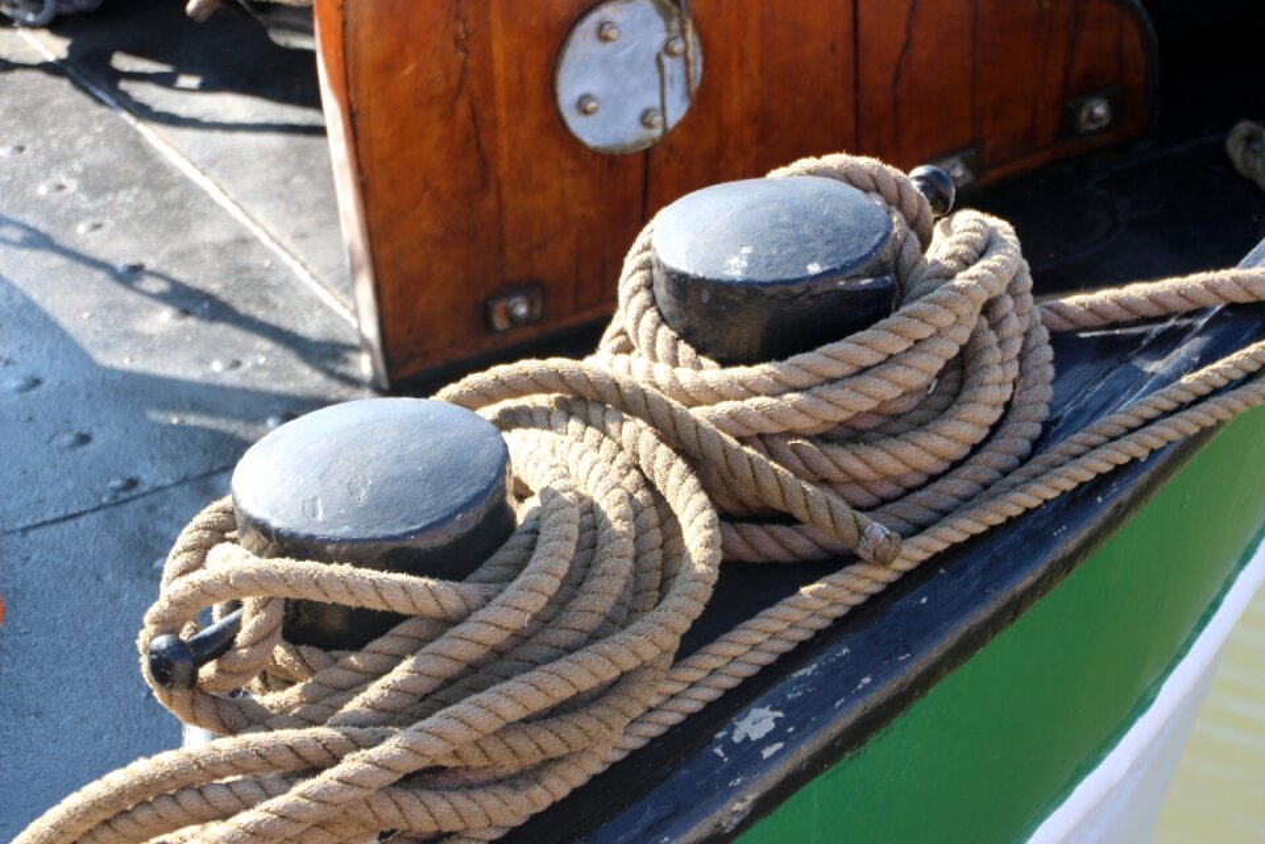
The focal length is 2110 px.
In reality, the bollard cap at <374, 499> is 0.17 m wide.
